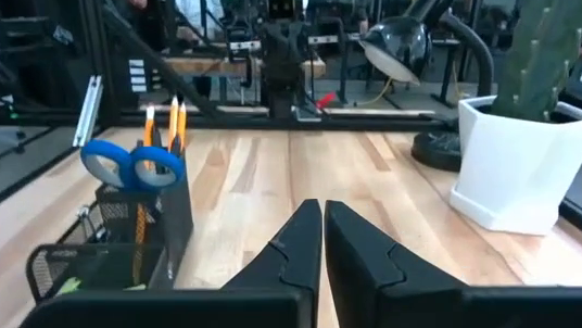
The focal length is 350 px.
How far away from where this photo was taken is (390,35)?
21.95 inches

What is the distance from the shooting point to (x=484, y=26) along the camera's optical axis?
4.872m

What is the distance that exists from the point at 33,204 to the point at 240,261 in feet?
0.979

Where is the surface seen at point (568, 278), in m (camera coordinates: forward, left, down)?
(0.341, -0.272, 0.112)

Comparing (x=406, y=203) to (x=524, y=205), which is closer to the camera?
(x=524, y=205)

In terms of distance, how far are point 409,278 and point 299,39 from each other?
0.525 metres

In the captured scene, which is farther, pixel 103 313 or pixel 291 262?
pixel 291 262

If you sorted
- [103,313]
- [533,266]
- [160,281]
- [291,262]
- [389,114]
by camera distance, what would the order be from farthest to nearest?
[389,114], [533,266], [160,281], [291,262], [103,313]

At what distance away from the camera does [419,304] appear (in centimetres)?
4.5

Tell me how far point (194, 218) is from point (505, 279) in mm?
340

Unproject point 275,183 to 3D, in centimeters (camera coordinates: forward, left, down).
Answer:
(52.3, 2.3, 2.8)

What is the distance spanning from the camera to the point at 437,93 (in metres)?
4.533

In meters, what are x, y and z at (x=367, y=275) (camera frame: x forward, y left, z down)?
(0.064, -0.014, 0.020)

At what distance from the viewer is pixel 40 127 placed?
0.747m

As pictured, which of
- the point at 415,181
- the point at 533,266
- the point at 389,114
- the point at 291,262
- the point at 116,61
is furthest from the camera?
the point at 389,114

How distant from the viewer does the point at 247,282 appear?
0.060m

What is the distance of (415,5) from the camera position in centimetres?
56.1

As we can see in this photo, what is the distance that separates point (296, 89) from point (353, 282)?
69.2 cm

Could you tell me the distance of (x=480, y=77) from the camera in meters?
0.546

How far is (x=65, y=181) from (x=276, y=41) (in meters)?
0.371

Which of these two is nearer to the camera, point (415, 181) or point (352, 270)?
point (352, 270)

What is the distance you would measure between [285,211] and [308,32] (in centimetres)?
29.3

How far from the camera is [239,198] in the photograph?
0.479m
